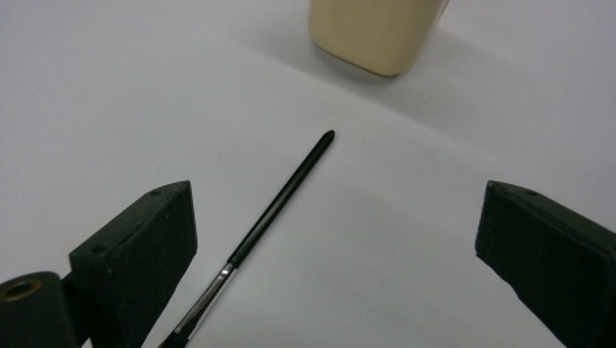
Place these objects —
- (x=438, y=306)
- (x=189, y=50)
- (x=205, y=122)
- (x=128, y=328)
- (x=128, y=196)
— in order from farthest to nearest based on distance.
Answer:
(x=189, y=50) > (x=205, y=122) > (x=128, y=196) > (x=438, y=306) > (x=128, y=328)

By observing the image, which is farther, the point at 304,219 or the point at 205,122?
the point at 205,122

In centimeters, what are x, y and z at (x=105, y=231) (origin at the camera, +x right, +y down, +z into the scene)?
(-4.2, 1.2, 6.5)

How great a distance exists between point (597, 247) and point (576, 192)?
170mm

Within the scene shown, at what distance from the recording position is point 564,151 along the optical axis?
0.203 meters

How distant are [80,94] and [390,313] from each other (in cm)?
23.8

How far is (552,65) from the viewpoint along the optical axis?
234 millimetres

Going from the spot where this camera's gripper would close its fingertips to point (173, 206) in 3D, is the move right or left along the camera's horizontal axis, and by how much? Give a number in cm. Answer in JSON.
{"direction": "left", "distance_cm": 4.2}

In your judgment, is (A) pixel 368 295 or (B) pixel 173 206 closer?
(B) pixel 173 206

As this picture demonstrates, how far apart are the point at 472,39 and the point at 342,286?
212mm

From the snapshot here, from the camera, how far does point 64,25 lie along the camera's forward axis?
238 millimetres

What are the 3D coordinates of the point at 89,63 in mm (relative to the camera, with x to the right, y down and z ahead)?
(-156, -79, 224)

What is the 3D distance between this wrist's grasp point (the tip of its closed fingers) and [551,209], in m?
0.062

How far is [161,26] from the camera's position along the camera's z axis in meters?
0.240

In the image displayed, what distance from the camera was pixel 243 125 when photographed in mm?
206

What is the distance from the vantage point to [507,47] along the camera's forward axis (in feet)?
0.790

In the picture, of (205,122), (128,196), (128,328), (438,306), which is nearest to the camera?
(128,328)

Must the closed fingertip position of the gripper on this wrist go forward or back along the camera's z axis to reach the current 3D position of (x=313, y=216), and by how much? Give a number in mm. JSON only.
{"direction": "forward", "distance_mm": 69}

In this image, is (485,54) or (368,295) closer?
(368,295)

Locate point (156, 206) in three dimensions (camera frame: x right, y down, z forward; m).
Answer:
(-0.036, 0.008, 0.075)

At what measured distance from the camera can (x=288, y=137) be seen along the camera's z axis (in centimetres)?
20.3

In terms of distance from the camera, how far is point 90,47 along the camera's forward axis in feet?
0.755

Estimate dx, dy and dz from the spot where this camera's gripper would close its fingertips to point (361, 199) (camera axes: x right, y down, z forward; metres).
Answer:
(0.023, 0.009, 0.074)

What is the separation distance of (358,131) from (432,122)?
0.051 metres

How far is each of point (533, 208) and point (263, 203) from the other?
136 mm

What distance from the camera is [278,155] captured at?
19.7cm

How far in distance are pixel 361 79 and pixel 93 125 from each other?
181mm
